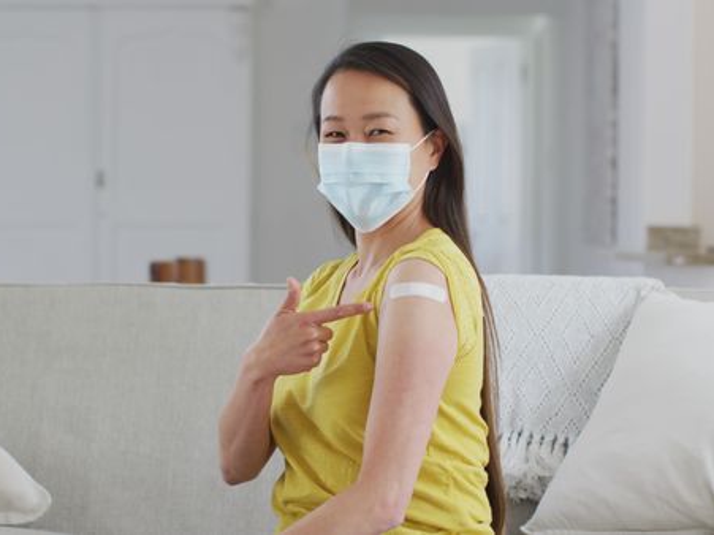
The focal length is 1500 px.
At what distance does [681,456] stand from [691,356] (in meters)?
0.17

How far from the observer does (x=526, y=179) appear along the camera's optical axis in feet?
27.6

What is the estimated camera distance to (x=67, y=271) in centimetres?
720

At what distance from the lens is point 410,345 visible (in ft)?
4.65

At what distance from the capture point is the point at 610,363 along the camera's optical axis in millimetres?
2345

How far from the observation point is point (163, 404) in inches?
93.4

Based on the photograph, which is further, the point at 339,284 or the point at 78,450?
the point at 78,450

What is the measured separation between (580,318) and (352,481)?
92 cm

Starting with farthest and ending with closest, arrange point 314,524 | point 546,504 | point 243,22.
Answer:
point 243,22 > point 546,504 > point 314,524

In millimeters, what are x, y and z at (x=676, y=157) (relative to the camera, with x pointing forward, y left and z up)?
(5782, -1227, 422)

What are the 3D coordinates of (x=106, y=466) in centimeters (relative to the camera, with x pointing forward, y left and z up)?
(233, 39, -31)

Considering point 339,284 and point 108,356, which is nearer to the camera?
point 339,284

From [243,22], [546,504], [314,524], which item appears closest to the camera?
[314,524]

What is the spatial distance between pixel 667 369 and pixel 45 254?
213 inches

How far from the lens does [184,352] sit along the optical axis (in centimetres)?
240

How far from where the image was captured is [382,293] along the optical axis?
4.95 ft

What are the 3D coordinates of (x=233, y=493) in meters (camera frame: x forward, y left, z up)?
(2.30, 0.19, -0.35)

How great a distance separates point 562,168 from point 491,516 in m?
6.62

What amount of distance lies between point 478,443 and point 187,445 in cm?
88

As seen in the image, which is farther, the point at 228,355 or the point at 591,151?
the point at 591,151

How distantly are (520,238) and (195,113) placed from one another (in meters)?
2.18

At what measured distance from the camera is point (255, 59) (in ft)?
24.7

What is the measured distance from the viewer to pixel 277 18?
7.55 meters
